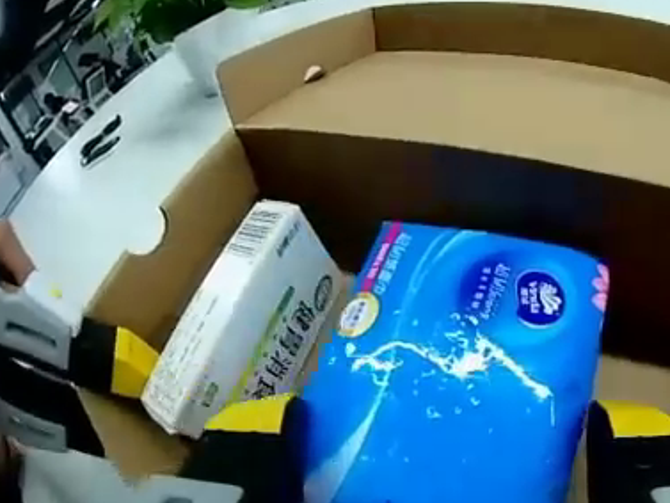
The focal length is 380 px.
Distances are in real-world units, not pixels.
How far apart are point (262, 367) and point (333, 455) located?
7.6 cm

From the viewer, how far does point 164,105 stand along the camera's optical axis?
0.689 meters

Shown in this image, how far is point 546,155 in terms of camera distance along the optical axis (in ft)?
0.347

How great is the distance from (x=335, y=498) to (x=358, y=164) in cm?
13.0

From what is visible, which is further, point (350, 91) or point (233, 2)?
point (233, 2)

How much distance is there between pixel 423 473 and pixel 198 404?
9.5cm

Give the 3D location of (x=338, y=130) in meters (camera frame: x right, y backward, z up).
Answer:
(0.000, -0.159, 0.053)

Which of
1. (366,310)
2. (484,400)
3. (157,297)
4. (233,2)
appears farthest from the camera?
(233,2)

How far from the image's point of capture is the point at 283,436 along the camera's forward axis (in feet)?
0.301

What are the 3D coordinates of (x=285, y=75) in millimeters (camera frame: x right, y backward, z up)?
(-37, -221, 111)

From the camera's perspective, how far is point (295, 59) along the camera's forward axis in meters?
0.223

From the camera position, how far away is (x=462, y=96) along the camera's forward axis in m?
0.161

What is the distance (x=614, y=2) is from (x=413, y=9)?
1.496ft

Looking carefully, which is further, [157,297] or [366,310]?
[157,297]

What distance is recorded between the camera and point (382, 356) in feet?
0.379

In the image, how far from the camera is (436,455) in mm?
90

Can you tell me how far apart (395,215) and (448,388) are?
89 mm

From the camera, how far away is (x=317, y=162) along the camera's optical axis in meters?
0.178

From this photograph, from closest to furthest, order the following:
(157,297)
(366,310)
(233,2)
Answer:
(366,310)
(157,297)
(233,2)

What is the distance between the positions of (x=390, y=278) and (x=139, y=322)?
13.6cm

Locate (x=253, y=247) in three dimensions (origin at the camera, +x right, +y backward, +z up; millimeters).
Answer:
(-38, -170, 1)

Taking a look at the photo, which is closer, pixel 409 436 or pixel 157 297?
pixel 409 436

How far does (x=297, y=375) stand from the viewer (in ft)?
0.629
